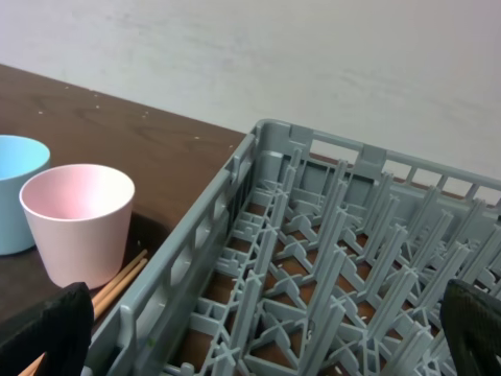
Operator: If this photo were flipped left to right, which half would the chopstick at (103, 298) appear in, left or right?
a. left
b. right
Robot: b.
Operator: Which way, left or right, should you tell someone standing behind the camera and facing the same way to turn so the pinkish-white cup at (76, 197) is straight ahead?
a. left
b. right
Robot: a.
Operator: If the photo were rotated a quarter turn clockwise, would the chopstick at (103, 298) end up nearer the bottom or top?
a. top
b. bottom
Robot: a.
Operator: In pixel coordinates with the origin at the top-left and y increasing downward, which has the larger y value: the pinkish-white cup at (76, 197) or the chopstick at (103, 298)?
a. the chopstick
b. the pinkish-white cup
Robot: a.
